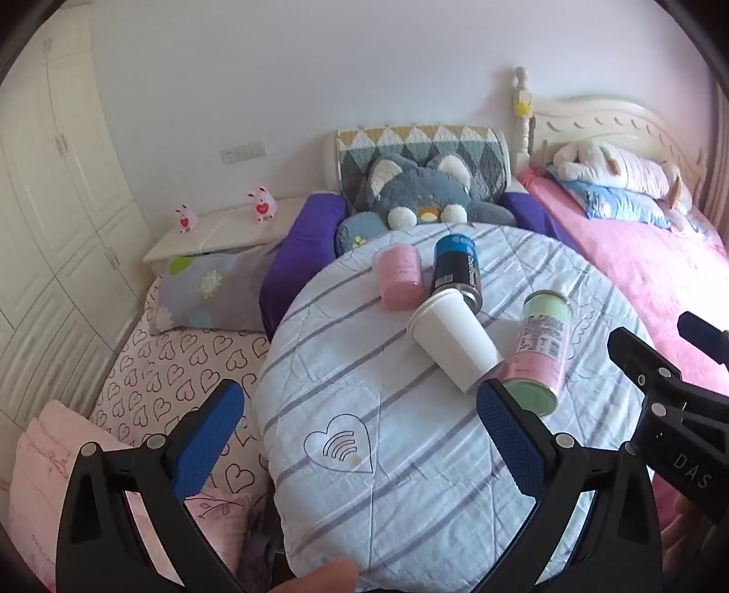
The camera sees the point at (x=454, y=260) at a depth of 13.2 inches.
Taking the point at (x=540, y=191) as the reference, the point at (x=249, y=164) is farther away by 12.8 inches.
Measured from the camera, the point at (x=368, y=125) is 42.0 inches away.
The depth of the point at (x=482, y=515) is 6.8 inches.
The point at (x=449, y=529) has a depth from the camera of 6.7 inches.
